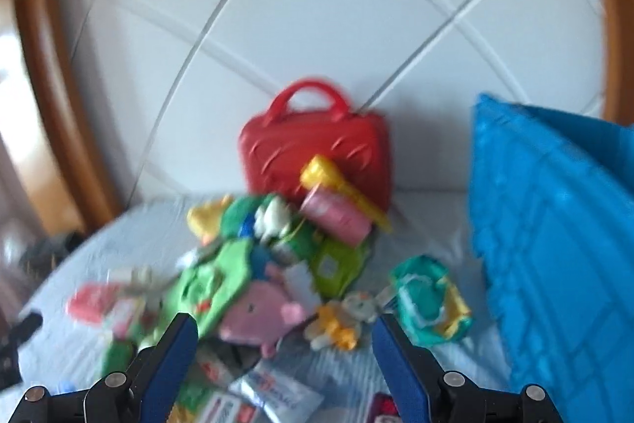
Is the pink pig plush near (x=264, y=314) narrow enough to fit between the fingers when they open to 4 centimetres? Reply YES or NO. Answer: NO
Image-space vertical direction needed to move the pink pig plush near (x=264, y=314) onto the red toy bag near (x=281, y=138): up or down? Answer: up
